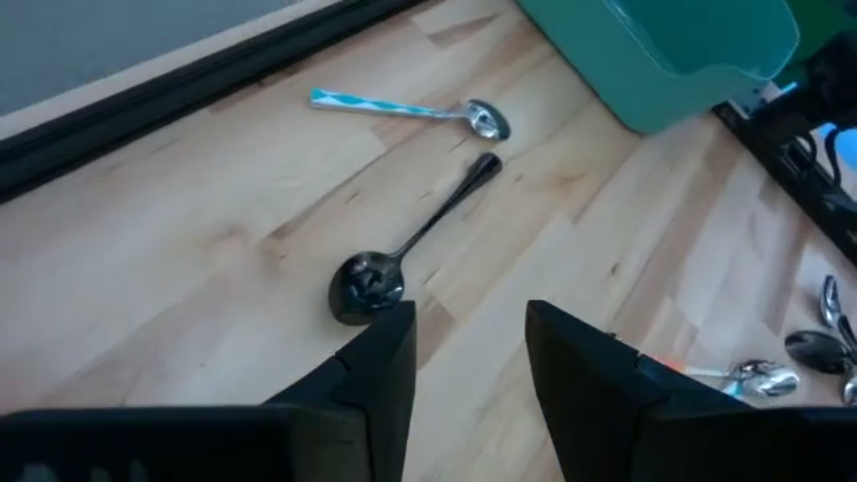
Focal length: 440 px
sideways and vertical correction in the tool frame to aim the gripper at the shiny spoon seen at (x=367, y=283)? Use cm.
left 5.1 cm, then down 5.8 cm

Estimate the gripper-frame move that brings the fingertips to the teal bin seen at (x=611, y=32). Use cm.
right 16.0 cm, then up 10.7 cm, then forward 36.4 cm

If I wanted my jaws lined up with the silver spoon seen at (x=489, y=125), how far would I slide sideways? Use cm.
right 3.9 cm

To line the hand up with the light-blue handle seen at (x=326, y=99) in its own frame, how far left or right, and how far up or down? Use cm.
left 9.1 cm, then up 4.7 cm

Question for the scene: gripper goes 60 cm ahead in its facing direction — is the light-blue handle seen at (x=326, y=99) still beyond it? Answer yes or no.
no

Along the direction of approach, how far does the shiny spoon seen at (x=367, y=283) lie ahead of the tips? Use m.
0.147 m

